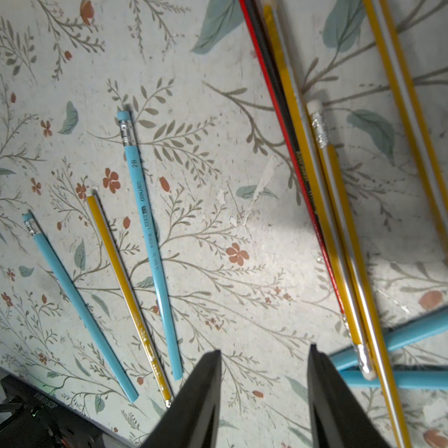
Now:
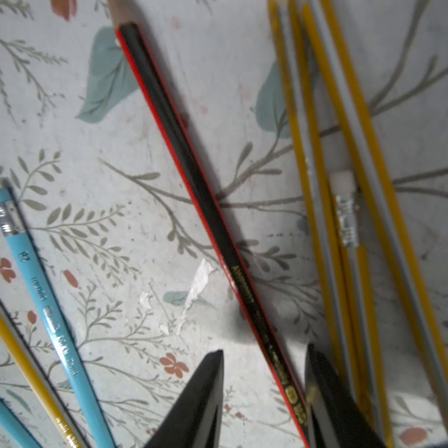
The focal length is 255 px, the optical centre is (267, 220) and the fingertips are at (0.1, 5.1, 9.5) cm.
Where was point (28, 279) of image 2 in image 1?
[133, 182]
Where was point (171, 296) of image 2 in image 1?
[242, 191]
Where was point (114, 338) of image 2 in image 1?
[191, 234]
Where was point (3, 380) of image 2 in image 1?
[91, 285]
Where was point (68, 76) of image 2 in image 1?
[189, 20]
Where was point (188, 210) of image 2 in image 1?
[265, 116]
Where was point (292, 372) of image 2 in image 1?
[331, 248]
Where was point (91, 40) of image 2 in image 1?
out of view
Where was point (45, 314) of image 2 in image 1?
[140, 214]
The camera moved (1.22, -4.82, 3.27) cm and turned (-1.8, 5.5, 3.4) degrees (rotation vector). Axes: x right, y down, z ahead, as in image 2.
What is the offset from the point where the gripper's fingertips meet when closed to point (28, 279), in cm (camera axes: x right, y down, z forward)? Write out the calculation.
Match in image 1: (133, 182)
Lens distortion: small
Without the rotation = (133, 182) rotated by (1.8, -5.5, -3.4) degrees = (97, 181)
Parallax in y = 181 - 279 = -98 px
Pixels from centre = 181 - 220 = -39 px
Depth = (focal length × move down - pixels from centre × move ahead) / parallax = (255 × (-4.82) - (-39) × 3.27) / (-98) = (-1229.1 - (-127.53)) / (-98) = -1101.57 / (-98) = 11.2 cm
Right of the camera ≈ -10.5 cm
Down from the camera ≈ 2.4 cm
Offset = (right, down, depth) - fingertips = (-10.5, 2.4, 11.2) - (0.1, 5.1, 9.5) = (-10.6, -2.7, 1.7) cm
Would closing now pinch that exact spot? no
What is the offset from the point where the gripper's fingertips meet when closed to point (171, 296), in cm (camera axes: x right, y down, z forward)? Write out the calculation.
Match in image 1: (242, 191)
Lens distortion: small
Without the rotation = (242, 191) rotated by (1.8, -5.5, -3.4) degrees = (215, 185)
Parallax in y = 185 - 296 = -111 px
Pixels from centre = 185 - 220 = -35 px
Depth = (focal length × move down - pixels from centre × move ahead) / parallax = (255 × (-4.82) - (-35) × 3.27) / (-111) = (-1229.1 - (-114.45)) / (-111) = -1114.65 / (-111) = 10.0 cm
Right of the camera ≈ -3.8 cm
Down from the camera ≈ 2.8 cm
Offset = (right, down, depth) - fingertips = (-3.8, 2.8, 10.0) - (0.1, 5.1, 9.5) = (-3.9, -2.3, 0.5) cm
Would closing now pinch that exact spot? maybe
